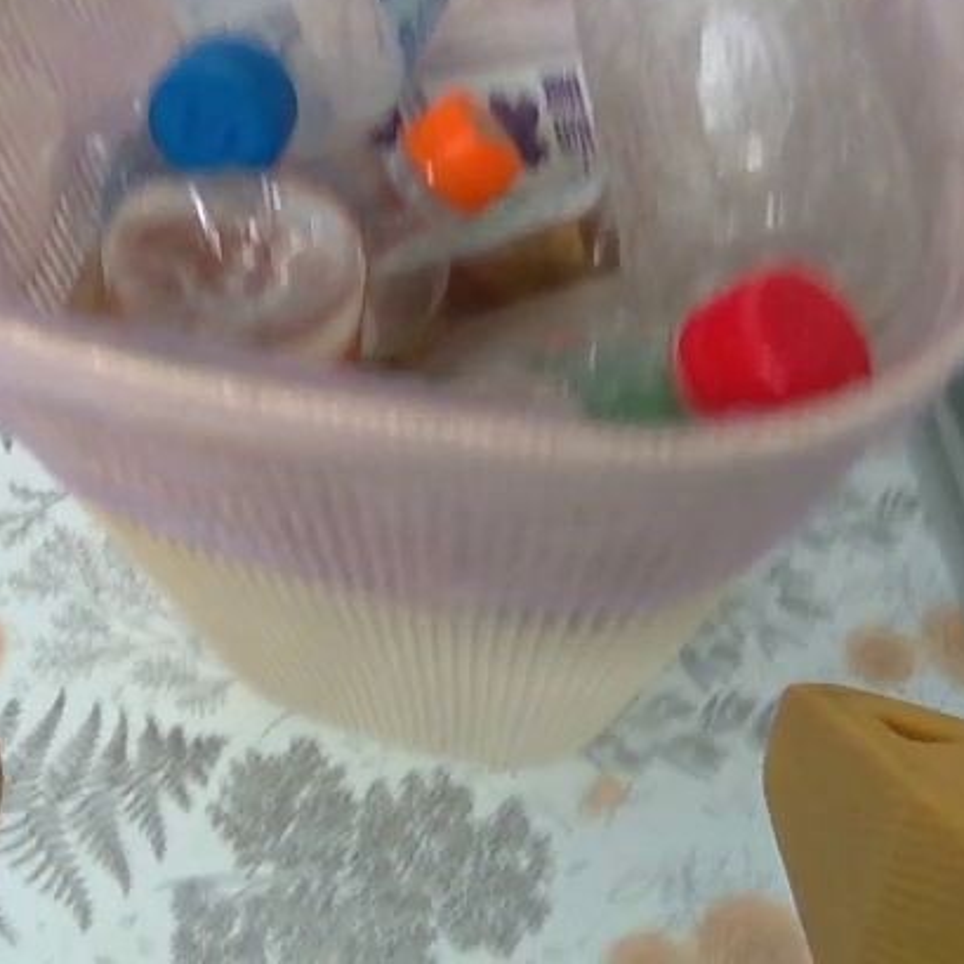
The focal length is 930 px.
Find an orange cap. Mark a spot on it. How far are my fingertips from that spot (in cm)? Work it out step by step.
Where the fingertips would meet: pixel (382, 734), depth ≈ 9.4 cm
Orange cap: pixel (460, 152), depth ≈ 24.0 cm
Forward = object depth - fingertip depth = 24.0 - 9.4 = 14.6 cm
Right of the fingertips ≈ 2.1 cm
Down from the fingertips ≈ -9.7 cm
Straight-line distance = sqrt(forward^2 + right^2 + down^2) = sqrt(14.6^2 + 2.1^2 + (-9.7)^2) = 17.7 cm
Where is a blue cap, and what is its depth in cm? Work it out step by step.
Pixel: (225, 97)
Edges: (149, 103), (295, 103)
Span in the image = 295 - 149 = 146 px
Actual span ≈ 3.3 cm
Depth = focal length * actual span / span in the image = 930 * 3.3 / 146 = 21.0 cm
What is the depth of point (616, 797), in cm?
38.7
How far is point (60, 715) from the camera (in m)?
0.421
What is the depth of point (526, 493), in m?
0.154
